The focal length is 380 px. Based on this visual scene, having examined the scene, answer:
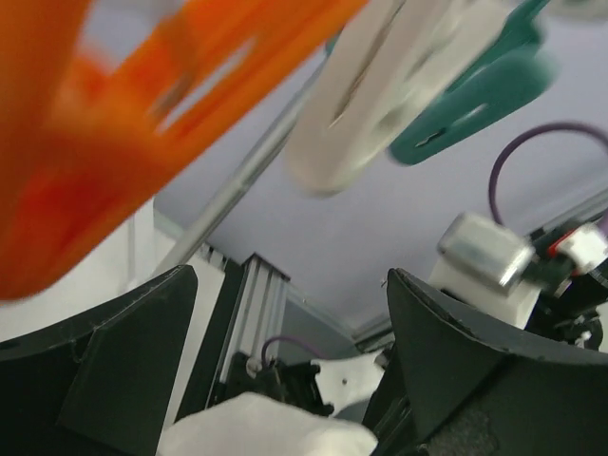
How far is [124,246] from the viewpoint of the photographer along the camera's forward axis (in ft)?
1.728

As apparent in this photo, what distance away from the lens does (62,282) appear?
0.440m

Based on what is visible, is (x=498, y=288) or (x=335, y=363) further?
(x=335, y=363)

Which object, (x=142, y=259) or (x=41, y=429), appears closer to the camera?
(x=41, y=429)

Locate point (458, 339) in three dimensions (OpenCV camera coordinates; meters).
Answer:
(0.034, 0.024, 0.081)

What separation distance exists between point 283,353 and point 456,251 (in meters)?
0.491

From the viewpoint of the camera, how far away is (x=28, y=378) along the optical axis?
0.201 ft

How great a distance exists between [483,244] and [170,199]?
1.789 feet

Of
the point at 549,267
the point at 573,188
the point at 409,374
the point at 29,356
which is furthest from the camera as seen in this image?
the point at 573,188

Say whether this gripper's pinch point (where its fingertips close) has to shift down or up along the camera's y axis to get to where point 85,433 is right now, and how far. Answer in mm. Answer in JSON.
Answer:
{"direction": "down", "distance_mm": 25}

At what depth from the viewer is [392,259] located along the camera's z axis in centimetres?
68.9

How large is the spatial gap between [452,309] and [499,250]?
102mm

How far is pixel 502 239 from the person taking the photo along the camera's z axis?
182 millimetres

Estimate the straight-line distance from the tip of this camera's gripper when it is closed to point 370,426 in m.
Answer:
0.134

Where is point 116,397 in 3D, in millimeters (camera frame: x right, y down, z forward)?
(-45, 40, 89)

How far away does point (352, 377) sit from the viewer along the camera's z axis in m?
0.449

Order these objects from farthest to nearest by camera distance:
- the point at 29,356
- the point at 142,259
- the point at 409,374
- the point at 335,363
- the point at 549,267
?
the point at 142,259 → the point at 335,363 → the point at 549,267 → the point at 409,374 → the point at 29,356

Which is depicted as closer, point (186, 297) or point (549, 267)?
point (186, 297)

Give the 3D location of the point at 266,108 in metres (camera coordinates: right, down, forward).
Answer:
(-0.050, -0.175, 0.529)

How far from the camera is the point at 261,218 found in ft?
2.141

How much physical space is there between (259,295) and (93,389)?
0.593 metres

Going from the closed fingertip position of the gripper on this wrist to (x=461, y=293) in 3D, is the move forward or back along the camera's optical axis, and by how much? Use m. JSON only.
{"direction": "forward", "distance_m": 0.074}

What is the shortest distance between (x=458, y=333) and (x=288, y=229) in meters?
0.586

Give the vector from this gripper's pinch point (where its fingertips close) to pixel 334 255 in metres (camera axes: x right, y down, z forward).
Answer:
(0.066, 0.025, 0.542)

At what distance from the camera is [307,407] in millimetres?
403

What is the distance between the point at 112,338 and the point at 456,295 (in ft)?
0.648

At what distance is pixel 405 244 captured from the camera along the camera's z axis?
667 mm
